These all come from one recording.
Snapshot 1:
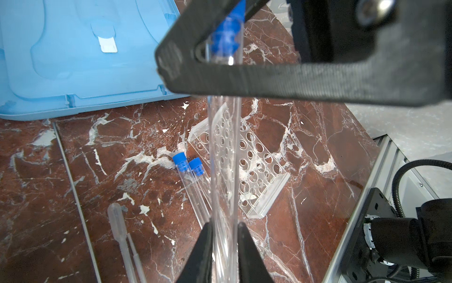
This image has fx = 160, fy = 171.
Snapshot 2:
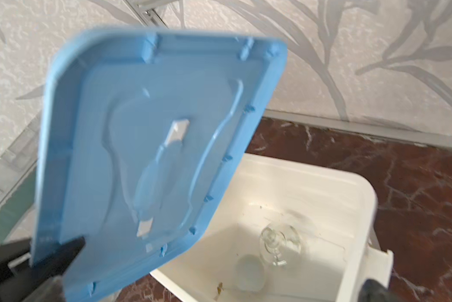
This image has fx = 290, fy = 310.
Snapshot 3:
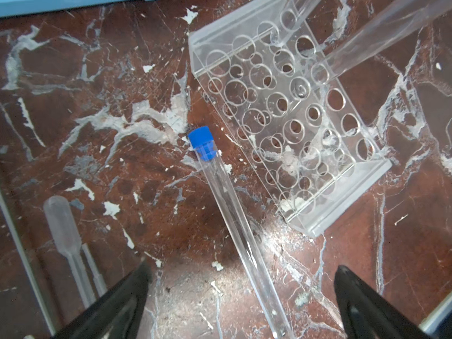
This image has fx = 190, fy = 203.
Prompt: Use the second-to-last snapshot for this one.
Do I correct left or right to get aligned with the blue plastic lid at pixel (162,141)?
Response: Left, as far as I can tell.

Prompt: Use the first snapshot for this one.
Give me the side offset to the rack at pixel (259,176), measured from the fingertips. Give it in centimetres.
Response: About 5.6cm to the right, I think.

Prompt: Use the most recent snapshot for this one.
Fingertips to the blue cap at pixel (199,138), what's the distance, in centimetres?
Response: My estimate: 8.2cm.

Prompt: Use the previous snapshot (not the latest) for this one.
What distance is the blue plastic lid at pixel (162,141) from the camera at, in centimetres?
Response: Depth: 27.7cm.

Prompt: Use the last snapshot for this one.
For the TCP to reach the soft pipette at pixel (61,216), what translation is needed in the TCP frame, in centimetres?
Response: To get to the soft pipette at pixel (61,216): 10.8cm to the left, 1.1cm up and 3.1cm forward.

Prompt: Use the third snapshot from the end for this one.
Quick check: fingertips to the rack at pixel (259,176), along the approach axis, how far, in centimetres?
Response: The rack at pixel (259,176): 13.5cm.

